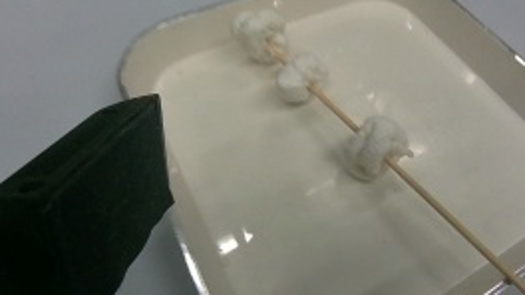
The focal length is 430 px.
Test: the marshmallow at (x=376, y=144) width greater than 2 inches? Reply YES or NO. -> NO
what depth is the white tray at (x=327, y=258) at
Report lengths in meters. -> approx. 0.140 meters
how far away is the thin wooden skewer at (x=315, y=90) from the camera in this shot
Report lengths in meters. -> approx. 0.180 meters
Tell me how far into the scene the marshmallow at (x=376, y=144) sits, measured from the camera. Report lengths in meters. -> approx. 0.158 meters
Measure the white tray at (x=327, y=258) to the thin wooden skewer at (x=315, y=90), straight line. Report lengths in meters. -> approx. 0.068 meters
